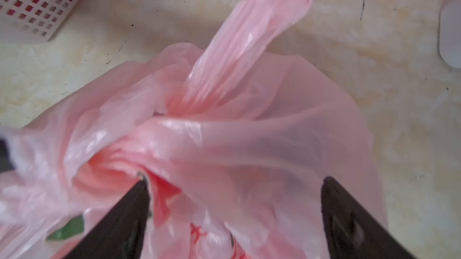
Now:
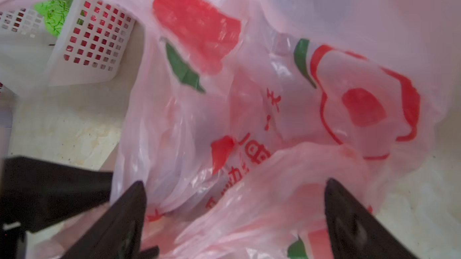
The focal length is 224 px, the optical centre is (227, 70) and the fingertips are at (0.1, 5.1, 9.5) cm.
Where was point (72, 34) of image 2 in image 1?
out of view
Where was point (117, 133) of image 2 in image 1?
[36, 108]
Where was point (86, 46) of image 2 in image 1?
out of view
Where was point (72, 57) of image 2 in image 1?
[5, 8]
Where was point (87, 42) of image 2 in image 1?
out of view
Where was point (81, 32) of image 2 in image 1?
out of view
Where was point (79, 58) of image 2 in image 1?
[14, 11]
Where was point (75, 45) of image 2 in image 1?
out of view
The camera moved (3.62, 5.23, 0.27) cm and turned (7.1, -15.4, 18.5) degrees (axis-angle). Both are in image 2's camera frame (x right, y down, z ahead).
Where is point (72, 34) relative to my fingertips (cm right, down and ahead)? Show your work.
Same point in image 1: out of view, so can't triangulate
Depth by eye ≈ 25.4 cm
Right of the camera ≈ -17.6 cm
Down from the camera ≈ -3.9 cm
Offset = (right, down, depth) - fingertips = (-17.6, -3.9, 25.4) - (0.1, 5.1, 9.5) = (-17.7, -9.0, 15.9) cm
Would the fingertips close on that exact spot? no
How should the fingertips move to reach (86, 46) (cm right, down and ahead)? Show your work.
Same point in image 1: out of view, so can't triangulate
Depth by eye ≈ 27.9 cm
Right of the camera ≈ -17.6 cm
Down from the camera ≈ -2.8 cm
Offset = (right, down, depth) - fingertips = (-17.6, -2.8, 27.9) - (0.1, 5.1, 9.5) = (-17.7, -7.9, 18.4) cm
Would the fingertips close on that exact spot? no
